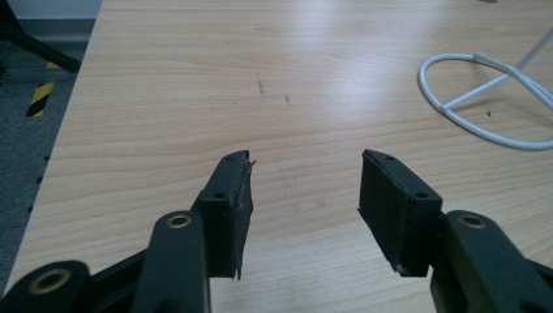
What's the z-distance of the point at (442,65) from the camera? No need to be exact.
30 centimeters

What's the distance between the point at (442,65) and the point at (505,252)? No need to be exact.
30 centimeters

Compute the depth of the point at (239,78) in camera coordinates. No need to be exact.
25 centimeters

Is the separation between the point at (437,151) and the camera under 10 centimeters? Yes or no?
no

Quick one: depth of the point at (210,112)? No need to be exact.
22 centimeters

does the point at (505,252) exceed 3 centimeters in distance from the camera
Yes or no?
yes

